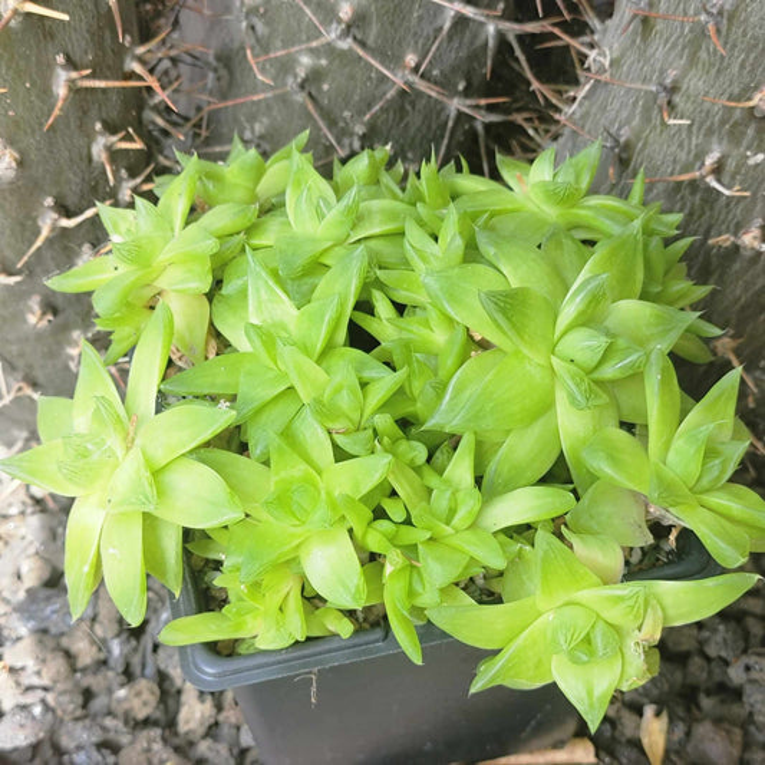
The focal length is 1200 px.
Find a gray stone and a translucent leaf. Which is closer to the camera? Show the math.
Gray stone: at (195, 714), depth ≈ 31.6 cm
Translucent leaf: at (83, 550), depth ≈ 22.4 cm
Compare the depths: 22.4 < 31.6
Answer: translucent leaf
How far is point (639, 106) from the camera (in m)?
0.280
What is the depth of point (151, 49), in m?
0.296
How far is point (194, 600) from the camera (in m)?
0.241
